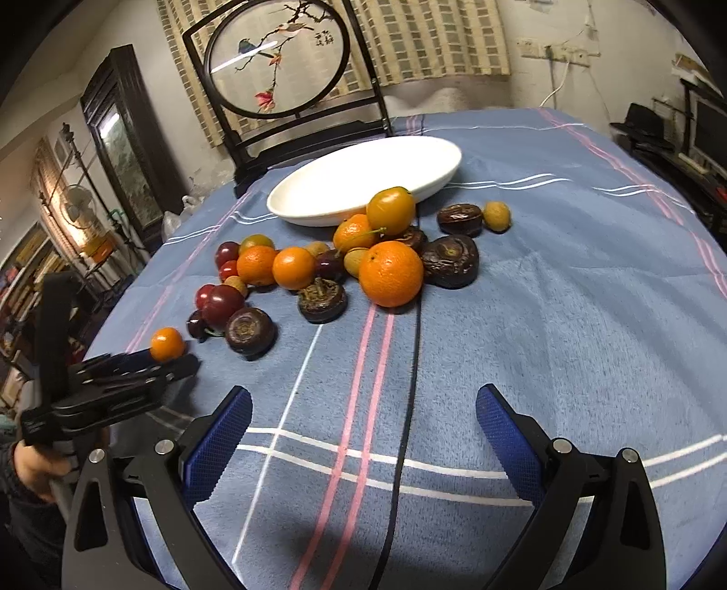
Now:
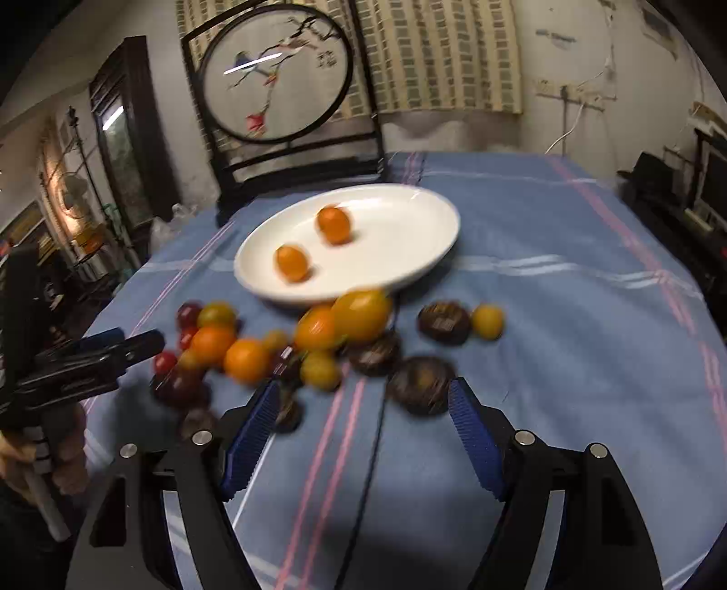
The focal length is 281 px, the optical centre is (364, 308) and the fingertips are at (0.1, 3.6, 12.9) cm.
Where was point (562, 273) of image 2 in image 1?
[556, 183]
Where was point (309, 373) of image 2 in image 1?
[351, 261]
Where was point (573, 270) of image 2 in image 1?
[566, 181]
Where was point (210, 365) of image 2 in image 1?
[254, 281]
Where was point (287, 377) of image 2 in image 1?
[333, 269]
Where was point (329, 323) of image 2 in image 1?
[363, 221]
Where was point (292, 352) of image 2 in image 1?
[333, 250]
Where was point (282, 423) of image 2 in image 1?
[330, 307]
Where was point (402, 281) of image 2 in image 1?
[420, 191]
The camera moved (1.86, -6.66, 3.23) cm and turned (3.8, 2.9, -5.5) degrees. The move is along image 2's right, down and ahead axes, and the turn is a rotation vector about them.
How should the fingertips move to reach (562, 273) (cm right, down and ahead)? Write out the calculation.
Match in image 1: (556, 183)
Lens distortion: too large to triangulate
Depth ≈ 22.0 cm
Right of the camera ≈ 19.0 cm
Down from the camera ≈ -3.4 cm
Offset = (right, down, depth) - fingertips = (19.0, -3.4, 22.0) - (0.1, 3.6, 12.9) = (18.9, -7.0, 9.1) cm
Between the fingers? no
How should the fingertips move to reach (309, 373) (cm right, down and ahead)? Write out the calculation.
Match in image 1: (351, 261)
Lens distortion: small
Corrected for the turn = (351, 261) rotated by (-3.8, -2.9, 5.5) degrees = (341, 278)
Parallax in y = 278 - 373 = -95 px
Pixels from centre = 278 - 308 = -30 px
Depth = (focal length · move down - pixels from centre · move ahead) / parallax = (281 · (-6.66) - (-30) · 3.23) / (-95) = (-1871.46 - (-96.9)) / (-95) = -1774.56 / (-95) = 18.7 cm
Right of the camera ≈ -3.8 cm
Down from the camera ≈ 4.5 cm
Offset = (right, down, depth) - fingertips = (-3.8, 4.5, 18.7) - (0.1, 3.6, 12.9) = (-3.9, 0.9, 5.8) cm
Between the fingers? no
